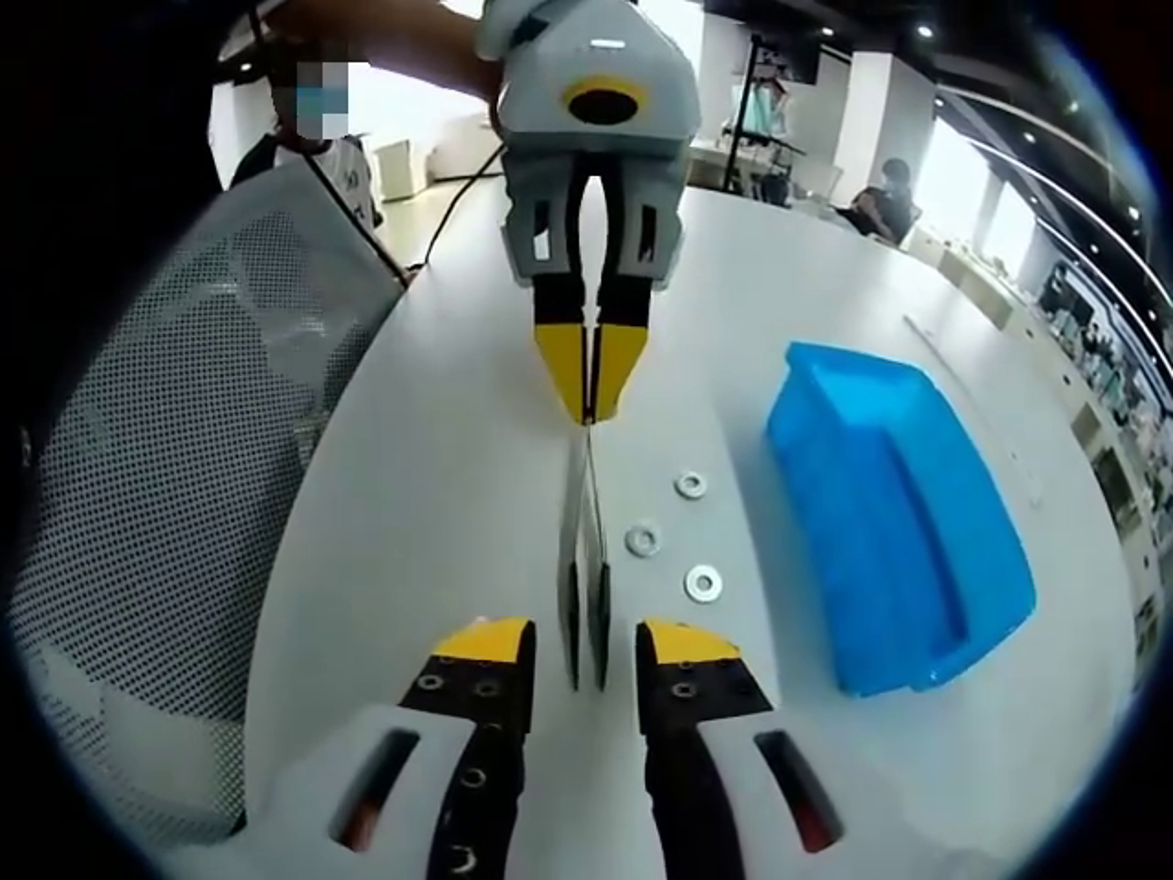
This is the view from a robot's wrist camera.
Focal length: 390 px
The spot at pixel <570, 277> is 74 millimetres above the table.
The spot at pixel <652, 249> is 85 millimetres above the table.
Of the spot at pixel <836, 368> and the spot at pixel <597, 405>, the spot at pixel <836, 368> is higher.
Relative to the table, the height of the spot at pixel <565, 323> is 58 millimetres.
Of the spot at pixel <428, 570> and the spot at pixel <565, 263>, the spot at pixel <565, 263> is higher.
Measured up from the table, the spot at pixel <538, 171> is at 116 millimetres.
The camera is 145 millimetres above the table.
